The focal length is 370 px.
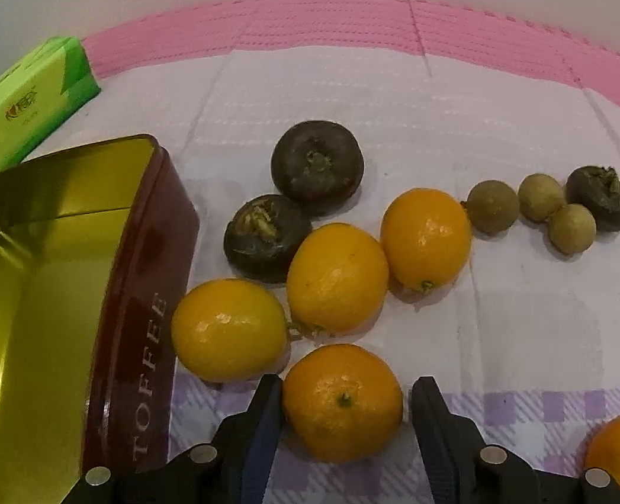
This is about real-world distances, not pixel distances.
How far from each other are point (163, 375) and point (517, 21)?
42.5 centimetres

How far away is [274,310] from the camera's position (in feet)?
0.371

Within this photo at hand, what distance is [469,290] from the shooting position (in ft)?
0.440

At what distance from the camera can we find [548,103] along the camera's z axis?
0.201 m

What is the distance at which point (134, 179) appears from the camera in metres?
0.139

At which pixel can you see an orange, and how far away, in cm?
[341,401], 9.0 cm

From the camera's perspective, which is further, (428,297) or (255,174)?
(255,174)

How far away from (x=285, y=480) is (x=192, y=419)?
0.040 m

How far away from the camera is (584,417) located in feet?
0.327

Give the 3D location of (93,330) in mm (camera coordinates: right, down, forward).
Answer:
(-97, 32, 139)

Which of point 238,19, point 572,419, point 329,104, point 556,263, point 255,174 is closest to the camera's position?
point 572,419

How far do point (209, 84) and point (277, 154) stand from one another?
0.123 m

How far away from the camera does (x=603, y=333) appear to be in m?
0.117

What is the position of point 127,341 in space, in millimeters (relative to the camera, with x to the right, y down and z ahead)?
(-54, 25, 95)

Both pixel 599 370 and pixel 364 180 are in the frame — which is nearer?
pixel 599 370

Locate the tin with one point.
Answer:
(18, 303)

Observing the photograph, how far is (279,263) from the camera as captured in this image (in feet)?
0.419

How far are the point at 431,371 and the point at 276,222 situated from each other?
0.077m

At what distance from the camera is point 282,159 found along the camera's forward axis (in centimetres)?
14.7

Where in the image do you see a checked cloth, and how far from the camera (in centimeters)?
[610,316], 12.0 centimeters
